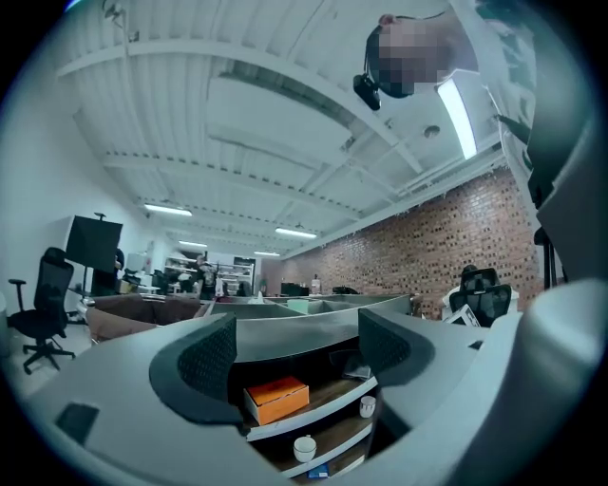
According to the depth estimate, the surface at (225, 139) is 4.4 feet from the camera.
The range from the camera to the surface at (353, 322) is 1.2 feet.
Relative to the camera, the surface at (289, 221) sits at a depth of 14.7 feet.
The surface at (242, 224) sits 13.8 feet from the camera.
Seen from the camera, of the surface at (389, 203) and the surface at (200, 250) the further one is the surface at (200, 250).
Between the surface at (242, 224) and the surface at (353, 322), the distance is 14.5 feet.
